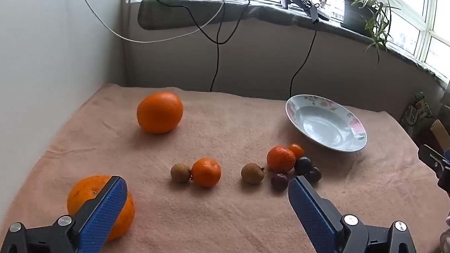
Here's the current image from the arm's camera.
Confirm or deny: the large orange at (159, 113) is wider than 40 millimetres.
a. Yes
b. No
a. Yes
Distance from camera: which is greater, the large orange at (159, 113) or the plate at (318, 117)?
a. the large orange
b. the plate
b. the plate
